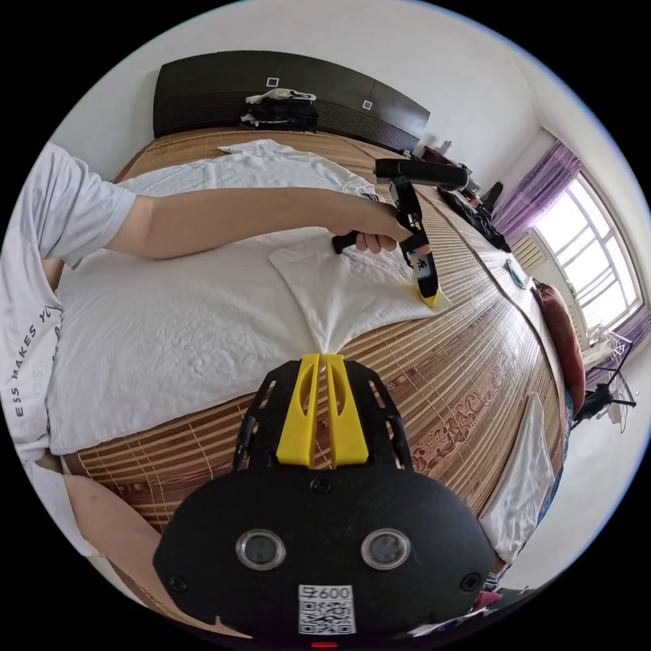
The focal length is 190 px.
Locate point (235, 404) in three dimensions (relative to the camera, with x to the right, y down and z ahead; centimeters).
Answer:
(-10.1, 7.8, 19.1)

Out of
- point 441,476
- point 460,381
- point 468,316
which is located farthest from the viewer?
point 468,316

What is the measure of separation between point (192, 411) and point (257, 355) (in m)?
0.101

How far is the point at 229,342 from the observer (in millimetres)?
218

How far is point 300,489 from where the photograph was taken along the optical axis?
4.3 cm

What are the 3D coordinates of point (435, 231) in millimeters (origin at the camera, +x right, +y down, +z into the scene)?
(360, -339, 516)

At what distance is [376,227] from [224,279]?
0.240 metres

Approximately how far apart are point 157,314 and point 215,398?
0.529 ft

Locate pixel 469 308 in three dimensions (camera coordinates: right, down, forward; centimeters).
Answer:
(35.2, -6.3, 38.7)

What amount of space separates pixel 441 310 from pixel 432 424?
0.740 ft

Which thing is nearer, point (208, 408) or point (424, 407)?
point (208, 408)

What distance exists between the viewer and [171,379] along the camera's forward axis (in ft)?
0.589

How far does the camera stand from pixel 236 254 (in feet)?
0.936

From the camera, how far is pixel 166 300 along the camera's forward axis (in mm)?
225

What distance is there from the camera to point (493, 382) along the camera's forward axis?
0.288m

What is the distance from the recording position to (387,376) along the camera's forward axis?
27.5 centimetres

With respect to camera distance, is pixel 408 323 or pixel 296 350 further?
pixel 408 323

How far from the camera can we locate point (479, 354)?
0.322 meters

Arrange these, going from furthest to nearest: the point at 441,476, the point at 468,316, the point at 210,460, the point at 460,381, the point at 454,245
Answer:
the point at 454,245 → the point at 468,316 → the point at 460,381 → the point at 441,476 → the point at 210,460

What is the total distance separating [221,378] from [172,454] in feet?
0.356

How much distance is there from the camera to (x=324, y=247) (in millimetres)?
332

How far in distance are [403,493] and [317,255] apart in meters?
0.335

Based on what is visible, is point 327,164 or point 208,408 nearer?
point 208,408
